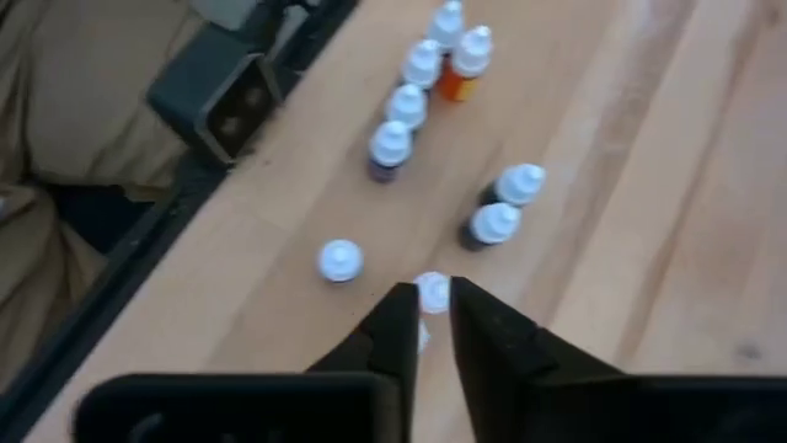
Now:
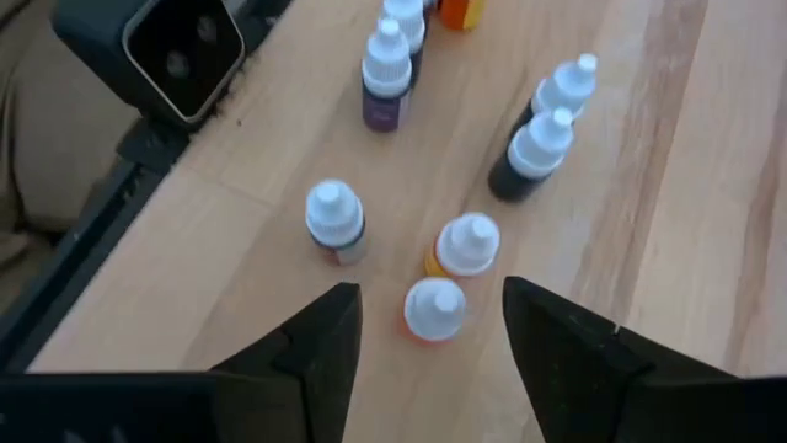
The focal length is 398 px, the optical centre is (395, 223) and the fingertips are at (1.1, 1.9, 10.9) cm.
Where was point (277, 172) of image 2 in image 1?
[295, 208]
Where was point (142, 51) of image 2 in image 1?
[212, 125]
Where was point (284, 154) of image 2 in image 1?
[302, 193]
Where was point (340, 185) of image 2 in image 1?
[346, 246]
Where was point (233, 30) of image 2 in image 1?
[271, 92]
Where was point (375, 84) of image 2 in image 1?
[379, 157]
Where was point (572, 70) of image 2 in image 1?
[525, 175]
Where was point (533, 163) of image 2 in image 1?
[488, 236]
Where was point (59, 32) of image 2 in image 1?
[152, 104]
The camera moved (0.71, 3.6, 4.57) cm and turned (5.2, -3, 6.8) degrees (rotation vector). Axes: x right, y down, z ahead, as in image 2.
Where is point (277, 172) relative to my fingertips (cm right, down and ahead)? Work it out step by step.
Same point in image 1: (295, 208)
Lens distortion: small
With the camera's turn undone = (295, 208) rotated by (-5.2, 3, -6.8) degrees = (318, 255)
Disparity in y = 255 - 172 = 83 px
Pixels from centre = 255 - 223 = 32 px
Depth = (focal length * move down - pixels from centre * move ahead) / disparity = (398 * 3.6 - 32 * 4.57) / 83 = (1432.8 - 146.24) / 83 = 1286.56 / 83 = 15.5 cm
Right of the camera = (x - centre x) * depth / focal length = (277 - 395) * 15.5 / 398 = -4.6 cm
Down from the camera = (y - centre y) * depth / focal length = (172 - 223) * 15.5 / 398 = -2.0 cm
Offset = (right, down, depth) - fingertips = (-4.6, -2.0, 15.5) - (1.1, 1.9, 10.9) = (-5.7, -3.9, 4.6) cm
Would closing now pinch that exact spot? no
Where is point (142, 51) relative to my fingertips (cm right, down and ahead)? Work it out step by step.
Same point in image 1: (212, 125)
Lens distortion: small
With the camera's turn undone = (212, 125) rotated by (-5.2, 3, -6.8) degrees = (231, 184)
Disparity in y = 184 - 51 = 133 px
Pixels from centre = 184 - 223 = -39 px
Depth = (focal length * move down - pixels from centre * move ahead) / disparity = (398 * 3.6 - (-39) * 4.57) / 133 = (1432.8 - (-178.23)) / 133 = 1611.03 / 133 = 12.1 cm
Right of the camera = (x - centre x) * depth / focal length = (142 - 395) * 12.1 / 398 = -7.7 cm
Down from the camera = (y - centre y) * depth / focal length = (51 - 223) * 12.1 / 398 = -5.2 cm
Offset = (right, down, depth) - fingertips = (-7.7, -5.2, 12.1) - (1.1, 1.9, 10.9) = (-8.8, -7.1, 1.2) cm
Would closing now pinch that exact spot? no
